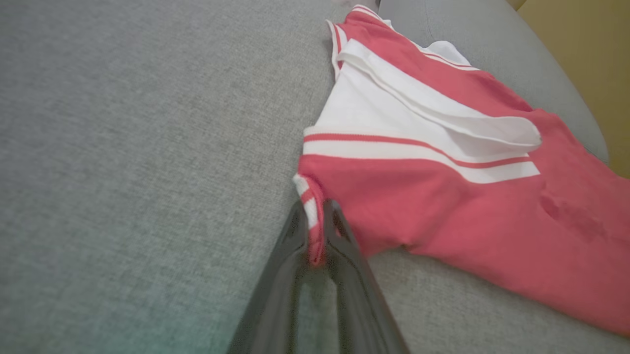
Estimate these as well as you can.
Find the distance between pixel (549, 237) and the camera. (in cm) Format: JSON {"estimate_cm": 13.4}
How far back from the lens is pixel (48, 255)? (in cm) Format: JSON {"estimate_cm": 6.8}
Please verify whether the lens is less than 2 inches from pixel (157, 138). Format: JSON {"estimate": false}
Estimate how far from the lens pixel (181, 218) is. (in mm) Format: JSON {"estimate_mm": 85}
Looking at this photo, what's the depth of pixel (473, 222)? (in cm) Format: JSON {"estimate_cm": 11.7}
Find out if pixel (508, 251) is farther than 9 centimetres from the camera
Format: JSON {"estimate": true}
